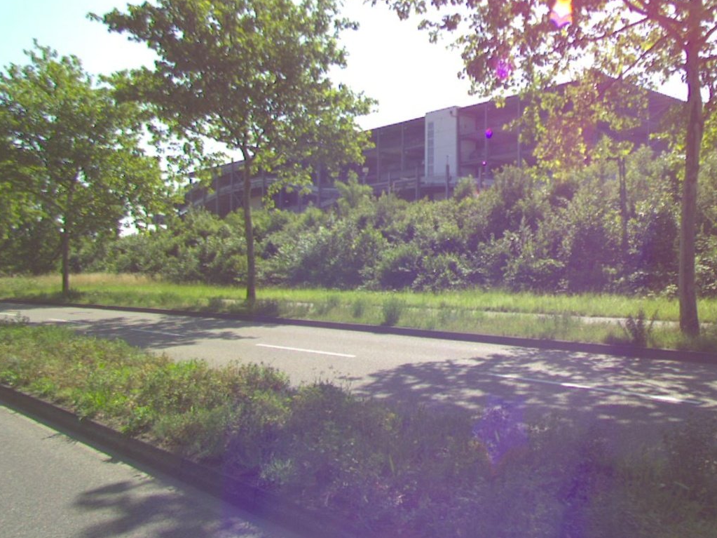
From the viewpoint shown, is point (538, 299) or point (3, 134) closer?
point (538, 299)

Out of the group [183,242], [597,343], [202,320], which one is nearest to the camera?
[597,343]

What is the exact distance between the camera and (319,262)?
41.9 m

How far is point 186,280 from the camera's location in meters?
56.4

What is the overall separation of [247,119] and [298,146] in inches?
95.0

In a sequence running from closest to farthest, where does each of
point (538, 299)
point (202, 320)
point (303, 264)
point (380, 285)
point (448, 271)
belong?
point (202, 320)
point (538, 299)
point (448, 271)
point (380, 285)
point (303, 264)

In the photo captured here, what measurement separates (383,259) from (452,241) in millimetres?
4435

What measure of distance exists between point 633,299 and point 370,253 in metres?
19.7

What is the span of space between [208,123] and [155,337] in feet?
33.8

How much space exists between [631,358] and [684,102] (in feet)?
19.8

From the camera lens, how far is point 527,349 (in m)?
12.2

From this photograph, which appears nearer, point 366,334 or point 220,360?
point 220,360

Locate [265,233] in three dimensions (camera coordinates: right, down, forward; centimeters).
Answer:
(-738, -285, 5879)

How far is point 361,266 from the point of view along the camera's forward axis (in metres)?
38.2

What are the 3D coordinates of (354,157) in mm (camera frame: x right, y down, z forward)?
(-86, -3764, 24520)

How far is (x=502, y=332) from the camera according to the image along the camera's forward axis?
530 inches

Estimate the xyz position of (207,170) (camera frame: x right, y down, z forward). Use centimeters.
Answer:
(-550, -358, 2689)

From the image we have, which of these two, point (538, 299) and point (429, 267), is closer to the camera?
point (538, 299)

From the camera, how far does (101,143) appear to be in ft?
115

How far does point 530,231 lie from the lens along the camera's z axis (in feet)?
109

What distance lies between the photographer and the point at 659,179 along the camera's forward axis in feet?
93.3

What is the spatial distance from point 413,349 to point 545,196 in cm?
2454

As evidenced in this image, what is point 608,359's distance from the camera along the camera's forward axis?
1081 cm
